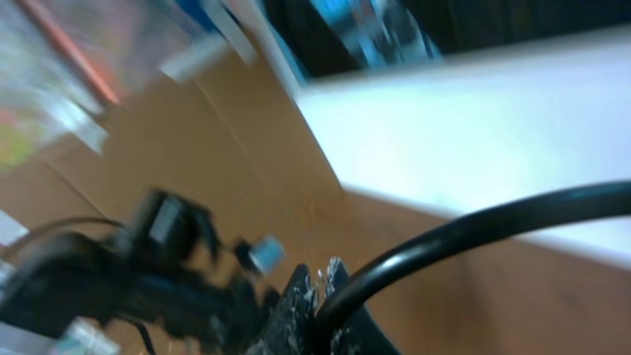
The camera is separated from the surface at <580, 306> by 20 in.
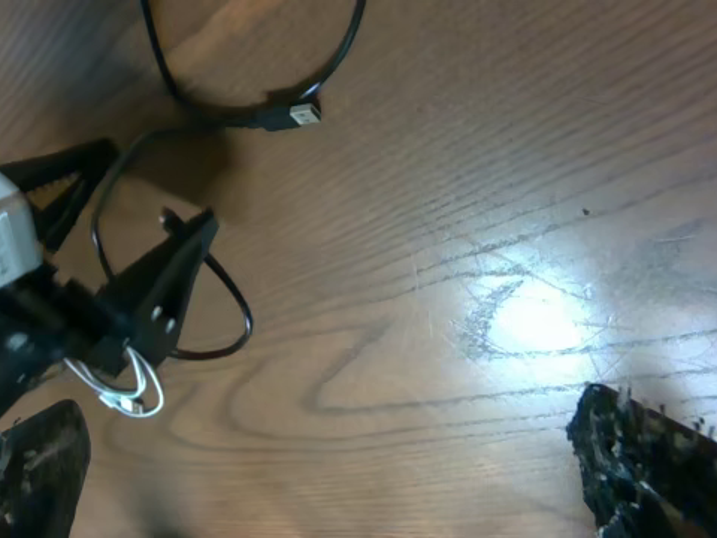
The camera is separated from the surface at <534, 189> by 9 in.
